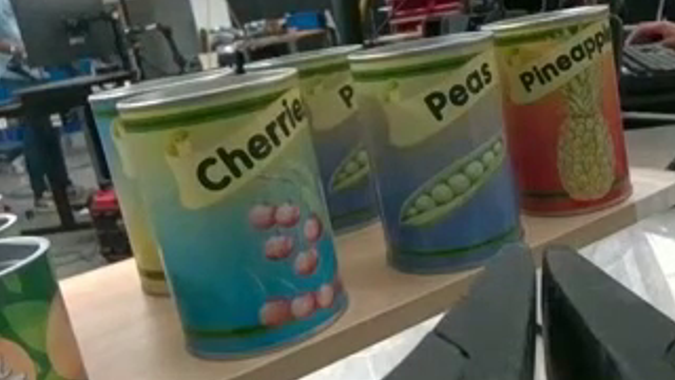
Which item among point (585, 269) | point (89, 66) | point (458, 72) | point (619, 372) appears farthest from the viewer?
point (89, 66)

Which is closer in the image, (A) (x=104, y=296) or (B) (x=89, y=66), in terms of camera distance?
(A) (x=104, y=296)

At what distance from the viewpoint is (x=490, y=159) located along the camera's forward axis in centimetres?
29.0

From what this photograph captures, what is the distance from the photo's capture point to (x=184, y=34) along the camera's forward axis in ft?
17.349

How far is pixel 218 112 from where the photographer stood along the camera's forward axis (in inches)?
9.64

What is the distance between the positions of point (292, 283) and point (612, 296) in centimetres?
18.9

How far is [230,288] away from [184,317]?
27 millimetres

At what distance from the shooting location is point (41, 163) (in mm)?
4445

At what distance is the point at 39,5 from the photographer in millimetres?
4151

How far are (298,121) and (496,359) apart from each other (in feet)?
0.675

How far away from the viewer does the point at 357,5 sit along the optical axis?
48.34 inches

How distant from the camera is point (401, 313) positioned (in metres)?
0.277

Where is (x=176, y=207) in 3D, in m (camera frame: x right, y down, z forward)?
(-0.054, 0.006, 0.255)

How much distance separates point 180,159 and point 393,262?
11.3 centimetres

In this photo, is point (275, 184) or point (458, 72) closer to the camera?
point (275, 184)

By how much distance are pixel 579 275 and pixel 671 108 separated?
1.053 m

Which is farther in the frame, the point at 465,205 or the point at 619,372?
the point at 465,205

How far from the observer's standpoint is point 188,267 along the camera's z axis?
0.858 ft

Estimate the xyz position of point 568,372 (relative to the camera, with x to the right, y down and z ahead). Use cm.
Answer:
(2.8, 2.3, 8.1)

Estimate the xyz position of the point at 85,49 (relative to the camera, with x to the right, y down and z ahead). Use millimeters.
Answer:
(-1461, -841, 4372)

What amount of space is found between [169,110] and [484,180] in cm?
12.8

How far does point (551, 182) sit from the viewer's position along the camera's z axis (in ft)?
1.079

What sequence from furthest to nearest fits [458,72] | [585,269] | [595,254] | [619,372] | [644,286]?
1. [595,254]
2. [644,286]
3. [458,72]
4. [585,269]
5. [619,372]
